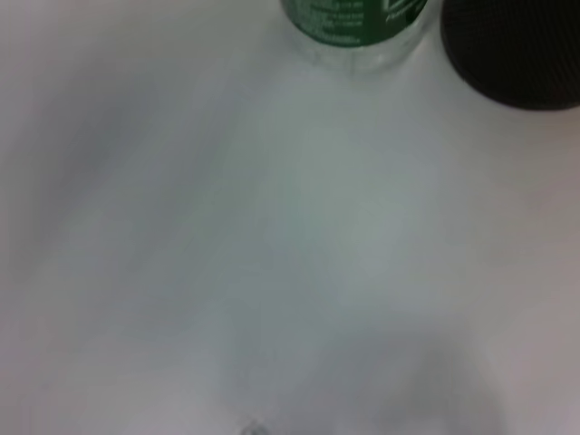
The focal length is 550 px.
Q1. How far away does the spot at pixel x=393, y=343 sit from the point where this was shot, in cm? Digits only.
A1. 20.8

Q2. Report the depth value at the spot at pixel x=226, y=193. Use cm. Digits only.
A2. 22.7

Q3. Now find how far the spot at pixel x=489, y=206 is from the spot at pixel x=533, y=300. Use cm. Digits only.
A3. 3.8

